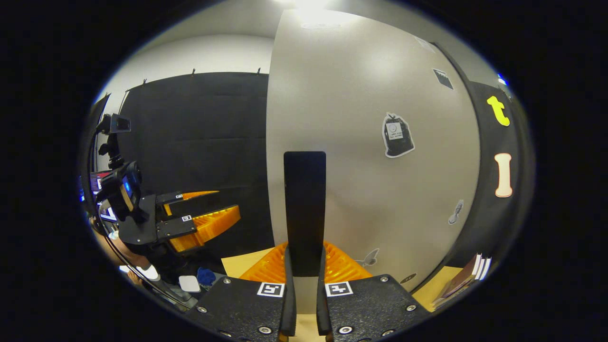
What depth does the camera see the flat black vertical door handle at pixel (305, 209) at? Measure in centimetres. Roughly 10.8 centimetres.
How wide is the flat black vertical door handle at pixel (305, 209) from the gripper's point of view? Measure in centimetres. Something like 2.9 centimetres.
